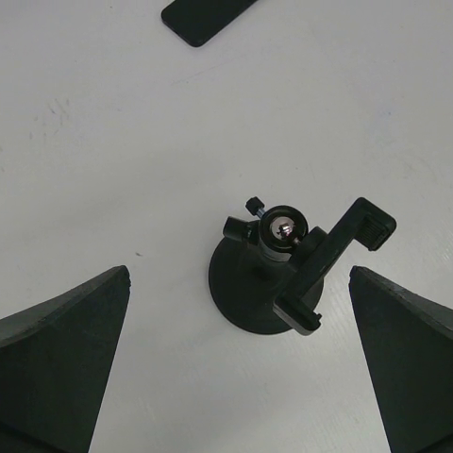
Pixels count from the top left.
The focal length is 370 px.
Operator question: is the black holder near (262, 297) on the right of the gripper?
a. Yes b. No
a.
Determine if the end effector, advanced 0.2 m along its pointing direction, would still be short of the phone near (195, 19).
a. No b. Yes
b.
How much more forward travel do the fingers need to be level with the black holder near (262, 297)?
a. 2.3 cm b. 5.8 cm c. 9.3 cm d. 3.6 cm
c.
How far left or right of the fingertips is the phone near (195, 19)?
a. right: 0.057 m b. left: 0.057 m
b.
